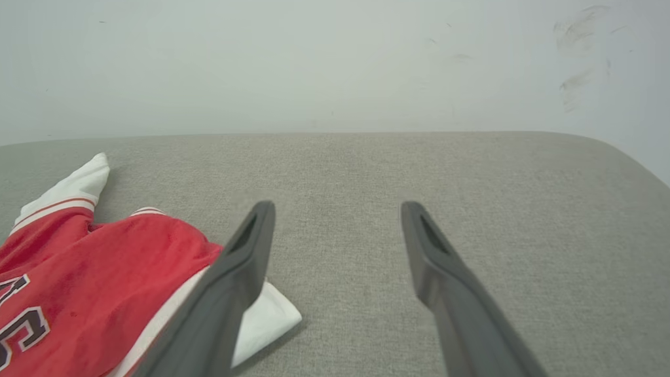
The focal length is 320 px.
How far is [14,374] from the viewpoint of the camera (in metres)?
0.177

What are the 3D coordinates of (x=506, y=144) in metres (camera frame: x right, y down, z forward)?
(0.228, -0.058, 0.424)

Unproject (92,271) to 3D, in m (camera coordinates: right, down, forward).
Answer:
(-0.174, 0.060, 0.223)

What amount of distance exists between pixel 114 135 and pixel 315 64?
0.491 meters

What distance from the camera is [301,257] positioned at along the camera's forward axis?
0.885 feet

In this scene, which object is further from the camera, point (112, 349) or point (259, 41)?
point (259, 41)

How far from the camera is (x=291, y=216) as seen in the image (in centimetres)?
31.2

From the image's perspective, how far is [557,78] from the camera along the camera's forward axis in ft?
1.829

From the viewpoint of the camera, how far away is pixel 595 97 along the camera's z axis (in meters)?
0.568

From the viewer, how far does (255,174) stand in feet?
1.246

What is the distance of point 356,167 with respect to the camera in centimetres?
38.2

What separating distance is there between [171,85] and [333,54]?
1.082 ft

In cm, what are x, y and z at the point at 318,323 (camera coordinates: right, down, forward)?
(-1.2, 9.5, 22.4)

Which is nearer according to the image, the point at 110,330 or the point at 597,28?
the point at 110,330

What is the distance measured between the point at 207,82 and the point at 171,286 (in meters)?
0.512

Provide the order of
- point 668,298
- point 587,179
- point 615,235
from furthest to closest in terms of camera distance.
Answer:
point 587,179
point 615,235
point 668,298

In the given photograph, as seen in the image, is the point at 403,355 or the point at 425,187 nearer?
the point at 403,355

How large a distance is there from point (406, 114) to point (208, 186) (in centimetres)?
40.8

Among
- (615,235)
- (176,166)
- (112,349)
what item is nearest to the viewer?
(112,349)

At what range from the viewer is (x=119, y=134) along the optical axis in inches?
27.91

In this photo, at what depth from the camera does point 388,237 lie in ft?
0.927

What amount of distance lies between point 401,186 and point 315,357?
197 millimetres

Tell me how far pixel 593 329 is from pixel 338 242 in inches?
7.63
